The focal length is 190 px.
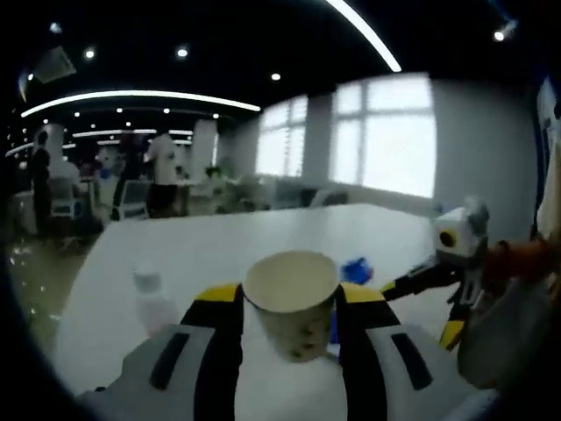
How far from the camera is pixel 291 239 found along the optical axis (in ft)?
2.522

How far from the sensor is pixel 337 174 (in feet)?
9.454

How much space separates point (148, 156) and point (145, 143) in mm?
792

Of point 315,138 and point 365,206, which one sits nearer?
point 365,206

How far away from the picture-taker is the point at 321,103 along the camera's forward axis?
3.018 m

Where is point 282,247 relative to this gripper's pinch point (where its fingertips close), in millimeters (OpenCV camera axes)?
(-16, 101, 541)

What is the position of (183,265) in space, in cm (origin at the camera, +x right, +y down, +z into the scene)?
(-29.6, 16.8, 45.0)

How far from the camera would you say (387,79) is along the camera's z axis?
2.004m

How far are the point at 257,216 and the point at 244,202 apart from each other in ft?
5.291

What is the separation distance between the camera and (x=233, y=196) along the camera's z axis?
3.128 meters

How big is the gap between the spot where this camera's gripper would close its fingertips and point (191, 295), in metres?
0.332

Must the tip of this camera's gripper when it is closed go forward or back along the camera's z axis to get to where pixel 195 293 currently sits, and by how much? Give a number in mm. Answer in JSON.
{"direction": "forward", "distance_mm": 222}

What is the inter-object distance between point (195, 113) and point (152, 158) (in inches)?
131.14

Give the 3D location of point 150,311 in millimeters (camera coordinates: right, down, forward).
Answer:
(-139, 107, 127)

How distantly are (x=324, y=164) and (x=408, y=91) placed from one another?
1.865m

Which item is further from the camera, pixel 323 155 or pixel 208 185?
pixel 323 155

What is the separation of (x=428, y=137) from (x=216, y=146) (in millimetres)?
5582

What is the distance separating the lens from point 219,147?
5897 mm

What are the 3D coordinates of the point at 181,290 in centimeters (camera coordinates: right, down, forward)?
(-24.0, 19.2, 34.1)

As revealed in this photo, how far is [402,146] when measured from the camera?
2.026 meters

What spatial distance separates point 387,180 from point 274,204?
1.614 meters

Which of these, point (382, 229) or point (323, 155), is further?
point (323, 155)

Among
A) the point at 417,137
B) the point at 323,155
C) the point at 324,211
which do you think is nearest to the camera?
the point at 324,211

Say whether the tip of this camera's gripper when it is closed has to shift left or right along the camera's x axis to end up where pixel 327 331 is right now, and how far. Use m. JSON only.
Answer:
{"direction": "right", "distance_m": 0.030}

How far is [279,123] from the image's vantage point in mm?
3959

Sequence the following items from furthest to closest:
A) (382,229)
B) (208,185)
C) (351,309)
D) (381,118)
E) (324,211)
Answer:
(208,185), (381,118), (324,211), (382,229), (351,309)

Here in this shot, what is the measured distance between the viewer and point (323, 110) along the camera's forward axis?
2.991 m
